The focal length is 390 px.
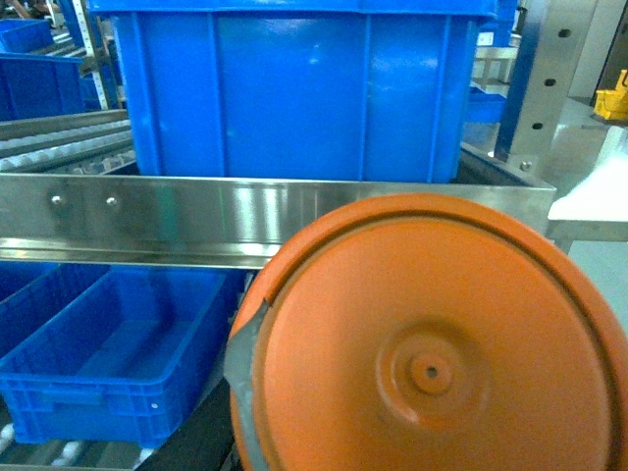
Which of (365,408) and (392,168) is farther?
(392,168)

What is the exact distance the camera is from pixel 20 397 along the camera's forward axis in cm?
69.9

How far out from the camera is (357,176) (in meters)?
0.380

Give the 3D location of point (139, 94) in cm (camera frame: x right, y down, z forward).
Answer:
(-16.8, -13.9, 36.1)

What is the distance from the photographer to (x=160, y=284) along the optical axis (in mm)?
1073

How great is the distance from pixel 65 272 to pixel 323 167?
1.054m

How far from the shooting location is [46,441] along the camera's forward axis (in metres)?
0.749

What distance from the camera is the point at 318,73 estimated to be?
34.3cm

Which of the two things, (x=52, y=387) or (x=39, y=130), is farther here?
(x=39, y=130)

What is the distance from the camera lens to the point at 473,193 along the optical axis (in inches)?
14.96

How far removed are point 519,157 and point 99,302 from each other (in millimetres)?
1001

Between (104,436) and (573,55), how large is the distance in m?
0.938

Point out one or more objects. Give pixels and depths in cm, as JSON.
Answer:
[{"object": "orange cap", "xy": [432, 344], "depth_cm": 9.0}]

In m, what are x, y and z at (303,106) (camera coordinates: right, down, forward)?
(-0.017, -0.125, 0.355)

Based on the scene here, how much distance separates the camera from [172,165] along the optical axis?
389 millimetres

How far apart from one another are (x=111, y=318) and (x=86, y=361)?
0.131m

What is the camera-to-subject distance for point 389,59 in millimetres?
337

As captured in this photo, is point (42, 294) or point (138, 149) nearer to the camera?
point (138, 149)
